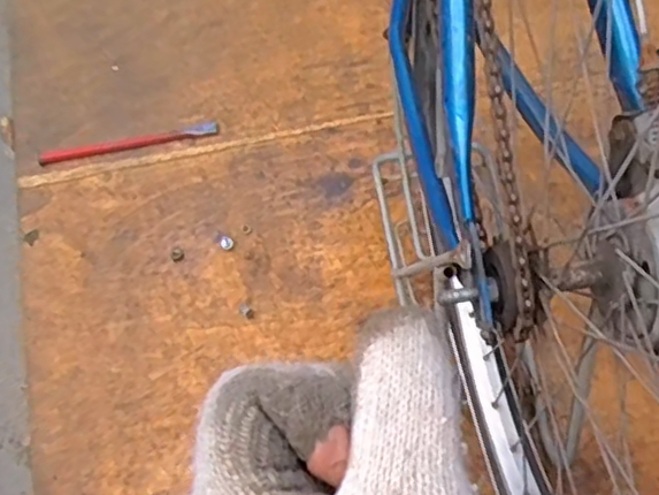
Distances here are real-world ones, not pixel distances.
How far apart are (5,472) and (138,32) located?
2.033 ft

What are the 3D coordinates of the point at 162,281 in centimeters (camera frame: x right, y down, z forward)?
(-20.1, 4.1, 86.8)

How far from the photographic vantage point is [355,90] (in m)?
0.996

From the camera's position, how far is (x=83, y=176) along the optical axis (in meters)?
0.936

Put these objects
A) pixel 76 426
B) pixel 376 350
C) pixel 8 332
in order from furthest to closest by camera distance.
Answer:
pixel 8 332, pixel 76 426, pixel 376 350

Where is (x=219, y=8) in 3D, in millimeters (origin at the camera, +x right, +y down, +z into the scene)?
(-162, -350, 1063)

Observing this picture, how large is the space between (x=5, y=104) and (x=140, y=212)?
293mm

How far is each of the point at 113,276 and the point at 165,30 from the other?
392 millimetres

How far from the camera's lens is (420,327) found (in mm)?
201

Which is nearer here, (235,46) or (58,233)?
(58,233)

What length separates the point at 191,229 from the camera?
898 millimetres

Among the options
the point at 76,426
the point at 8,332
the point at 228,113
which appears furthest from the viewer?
the point at 228,113

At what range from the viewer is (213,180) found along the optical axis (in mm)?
928

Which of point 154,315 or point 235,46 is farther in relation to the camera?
point 235,46

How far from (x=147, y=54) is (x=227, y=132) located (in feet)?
0.609

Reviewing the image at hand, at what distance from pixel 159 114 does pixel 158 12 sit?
0.185 meters

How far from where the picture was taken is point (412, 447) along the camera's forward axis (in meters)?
0.183

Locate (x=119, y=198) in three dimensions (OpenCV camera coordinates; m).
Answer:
(-0.269, -0.062, 0.922)

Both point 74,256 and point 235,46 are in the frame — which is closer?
point 74,256

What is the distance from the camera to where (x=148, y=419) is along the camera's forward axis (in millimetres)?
789

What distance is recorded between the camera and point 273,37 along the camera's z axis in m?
1.035

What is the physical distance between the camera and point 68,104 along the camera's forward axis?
99.0 cm

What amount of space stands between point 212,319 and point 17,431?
25.1 centimetres
